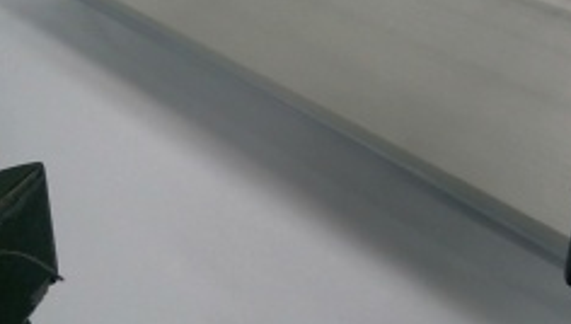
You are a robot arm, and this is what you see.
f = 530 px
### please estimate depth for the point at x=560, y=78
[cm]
26 centimetres

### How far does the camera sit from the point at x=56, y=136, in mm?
279 millimetres

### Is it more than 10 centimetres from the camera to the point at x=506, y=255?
yes

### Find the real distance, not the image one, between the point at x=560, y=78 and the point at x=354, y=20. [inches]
4 inches

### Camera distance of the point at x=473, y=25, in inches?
11 inches

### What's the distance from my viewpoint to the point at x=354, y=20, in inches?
12 inches

